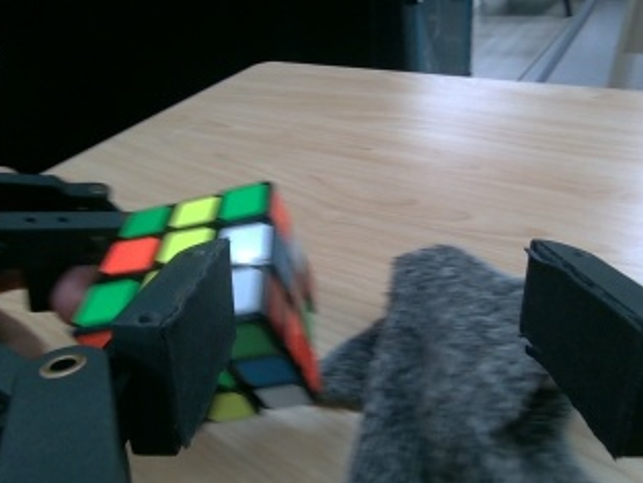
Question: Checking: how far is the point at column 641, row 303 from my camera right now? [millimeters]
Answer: 66 millimeters

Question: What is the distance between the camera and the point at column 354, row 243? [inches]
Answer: 11.8 inches

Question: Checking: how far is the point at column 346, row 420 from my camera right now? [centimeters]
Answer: 20.2 centimeters

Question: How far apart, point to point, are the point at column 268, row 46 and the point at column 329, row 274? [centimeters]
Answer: 129.0 centimeters

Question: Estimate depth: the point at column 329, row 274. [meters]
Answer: 0.280 meters

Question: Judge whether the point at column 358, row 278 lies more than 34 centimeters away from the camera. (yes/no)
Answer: No

